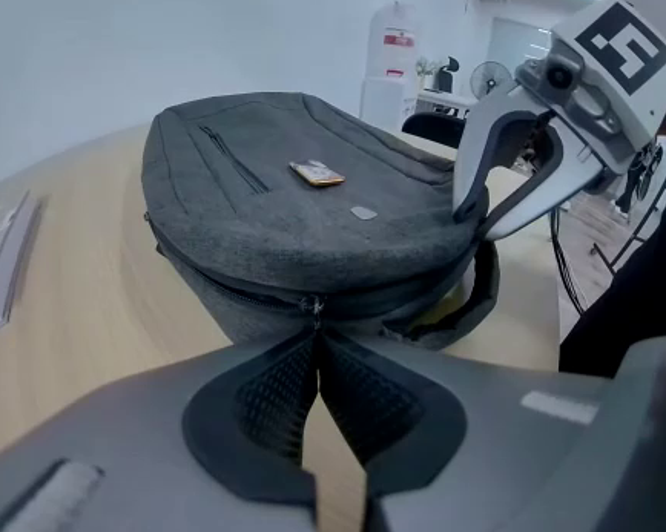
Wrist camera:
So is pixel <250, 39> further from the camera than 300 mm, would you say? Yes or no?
Yes
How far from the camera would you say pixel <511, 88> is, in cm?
About 11.8 cm from the camera.
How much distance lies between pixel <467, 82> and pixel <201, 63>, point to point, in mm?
Roughly 3712 mm in a straight line.
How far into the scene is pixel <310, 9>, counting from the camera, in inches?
Its depth is about 23.7 in.
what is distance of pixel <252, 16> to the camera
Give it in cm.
The camera is 48.5 cm from pixel <252, 16>.
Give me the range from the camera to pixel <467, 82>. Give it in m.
Roughly 2.488 m from the viewpoint.
